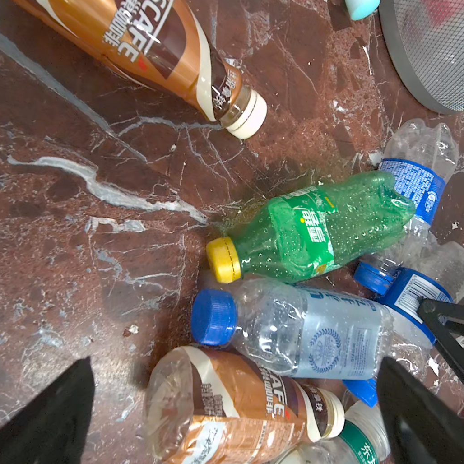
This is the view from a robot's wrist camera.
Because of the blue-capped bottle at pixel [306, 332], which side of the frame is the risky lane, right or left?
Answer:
right
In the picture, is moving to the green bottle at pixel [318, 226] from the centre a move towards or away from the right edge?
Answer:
towards
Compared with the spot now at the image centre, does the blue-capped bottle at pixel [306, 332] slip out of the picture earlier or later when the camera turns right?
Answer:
later
